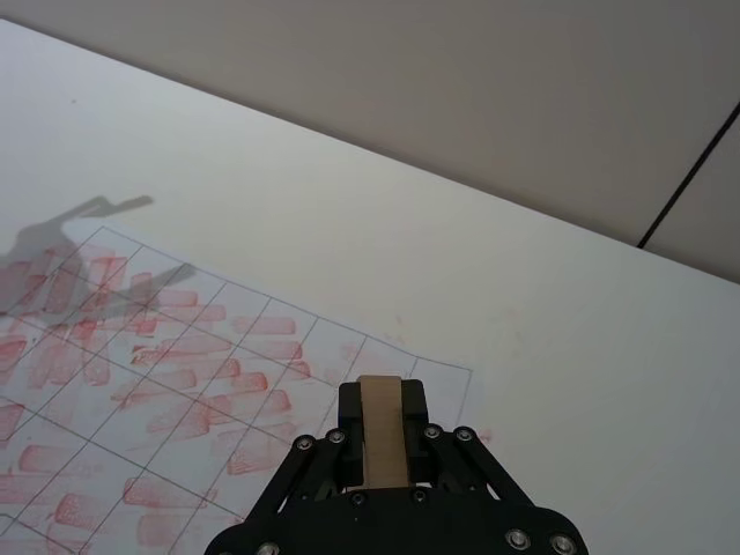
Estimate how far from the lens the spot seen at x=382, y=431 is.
15.3 cm
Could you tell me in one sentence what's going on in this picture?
A black gripper holds a tan block over a white surface where a gridded area is covered in reddish smudged marks, with a shadow falling at the left.
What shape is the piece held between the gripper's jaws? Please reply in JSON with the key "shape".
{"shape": "rectangular block"}
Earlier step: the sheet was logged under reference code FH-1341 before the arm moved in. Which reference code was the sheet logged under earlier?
The sheet was logged under reference code FH-1341.
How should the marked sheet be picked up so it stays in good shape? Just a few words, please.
Gently, by an edge, without creasing.
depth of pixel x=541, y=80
33.8 cm
